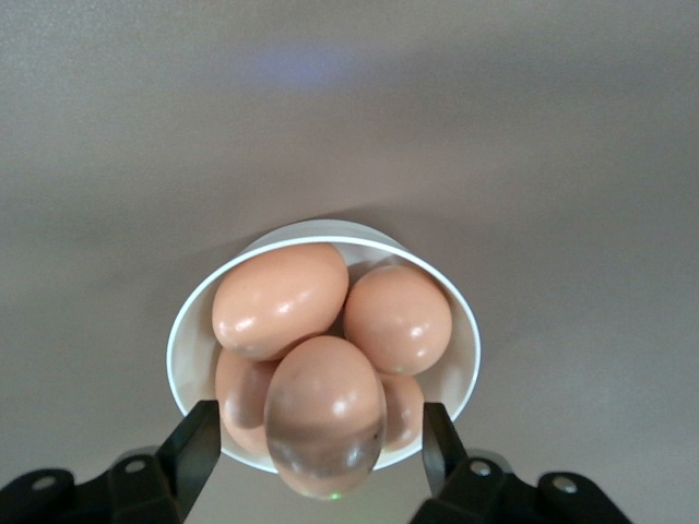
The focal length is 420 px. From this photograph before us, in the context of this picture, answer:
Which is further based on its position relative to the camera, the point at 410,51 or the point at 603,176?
the point at 603,176

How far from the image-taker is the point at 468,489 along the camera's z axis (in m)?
0.101

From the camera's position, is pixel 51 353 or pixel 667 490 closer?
pixel 51 353

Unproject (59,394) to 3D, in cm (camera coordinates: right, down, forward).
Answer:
(-15.1, 6.8, 21.6)

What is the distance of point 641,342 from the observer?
0.224m

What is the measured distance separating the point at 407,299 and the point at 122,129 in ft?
0.411

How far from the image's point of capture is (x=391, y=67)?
0.155 meters

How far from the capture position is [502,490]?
102 millimetres

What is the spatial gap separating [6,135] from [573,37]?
21.5cm

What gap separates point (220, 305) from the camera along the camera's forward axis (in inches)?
5.89

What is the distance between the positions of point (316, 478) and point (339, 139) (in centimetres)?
12.2

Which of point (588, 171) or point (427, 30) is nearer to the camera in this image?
point (427, 30)

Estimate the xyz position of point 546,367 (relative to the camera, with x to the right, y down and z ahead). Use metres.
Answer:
(0.106, 0.056, 0.228)

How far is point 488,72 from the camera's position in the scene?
15.8 cm

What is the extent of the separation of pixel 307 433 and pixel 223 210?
9.6 cm

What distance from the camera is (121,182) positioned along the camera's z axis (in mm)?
168

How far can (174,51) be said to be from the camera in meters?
0.148

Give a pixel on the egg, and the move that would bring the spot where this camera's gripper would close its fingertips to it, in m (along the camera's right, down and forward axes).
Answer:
[326, 411], offset (0.002, -0.012, -0.028)
